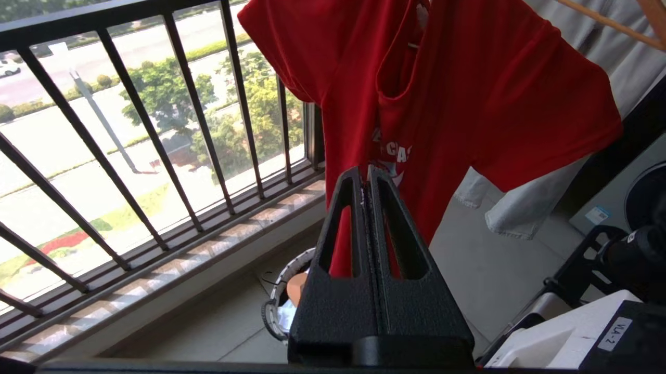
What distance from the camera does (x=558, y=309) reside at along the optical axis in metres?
0.437

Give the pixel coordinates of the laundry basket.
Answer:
(273, 305)
